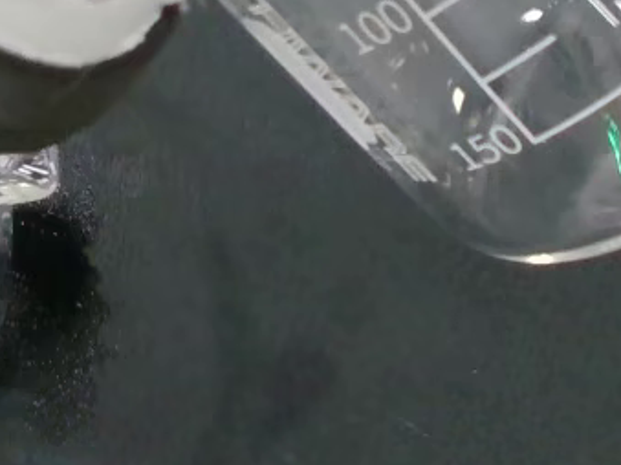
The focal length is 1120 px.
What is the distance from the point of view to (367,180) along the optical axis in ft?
1.081

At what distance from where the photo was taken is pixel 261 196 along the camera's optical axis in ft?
1.037

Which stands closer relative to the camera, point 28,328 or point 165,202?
point 28,328

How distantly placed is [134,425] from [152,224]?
0.187 ft

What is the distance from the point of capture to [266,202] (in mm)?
316

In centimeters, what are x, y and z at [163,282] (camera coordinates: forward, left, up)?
(29.4, 3.8, -1.3)

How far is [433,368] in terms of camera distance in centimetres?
30.5

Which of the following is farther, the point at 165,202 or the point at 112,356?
the point at 165,202

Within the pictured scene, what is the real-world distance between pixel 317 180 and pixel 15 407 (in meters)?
0.108

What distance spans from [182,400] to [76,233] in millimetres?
53

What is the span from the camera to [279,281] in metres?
0.304

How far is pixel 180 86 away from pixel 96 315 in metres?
0.078

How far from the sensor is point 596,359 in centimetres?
32.1

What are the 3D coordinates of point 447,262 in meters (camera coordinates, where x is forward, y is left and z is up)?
(0.323, -0.040, -0.009)

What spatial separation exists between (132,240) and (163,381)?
0.041 m

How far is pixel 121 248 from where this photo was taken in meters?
0.296

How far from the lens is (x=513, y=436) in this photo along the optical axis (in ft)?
0.989

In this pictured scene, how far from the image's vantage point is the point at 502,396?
0.307 m

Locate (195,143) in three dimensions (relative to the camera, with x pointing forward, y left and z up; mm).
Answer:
(318, 33, 25)

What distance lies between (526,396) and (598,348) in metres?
0.030
